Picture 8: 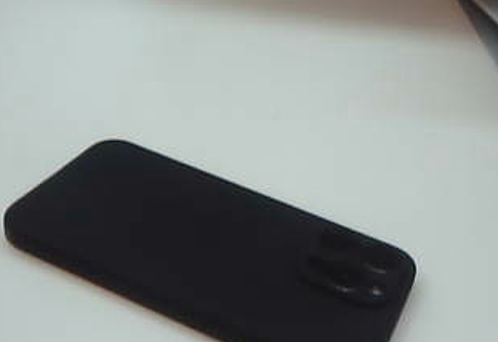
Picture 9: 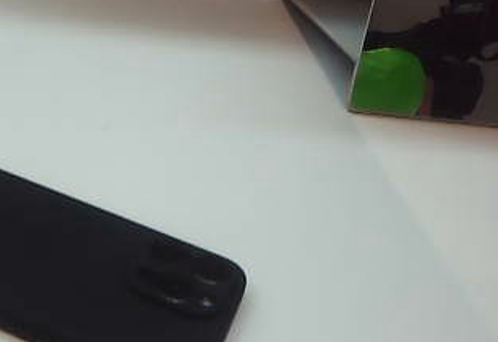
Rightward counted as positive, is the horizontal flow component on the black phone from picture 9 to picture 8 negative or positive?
positive

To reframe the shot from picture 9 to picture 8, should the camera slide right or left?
left

